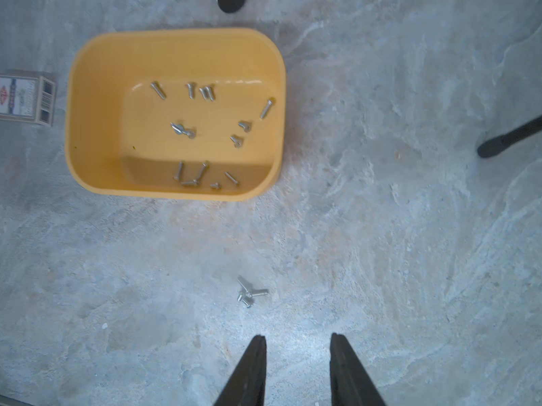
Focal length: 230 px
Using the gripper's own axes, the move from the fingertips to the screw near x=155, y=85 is 197 mm left, 96 mm up and 286 mm forward.
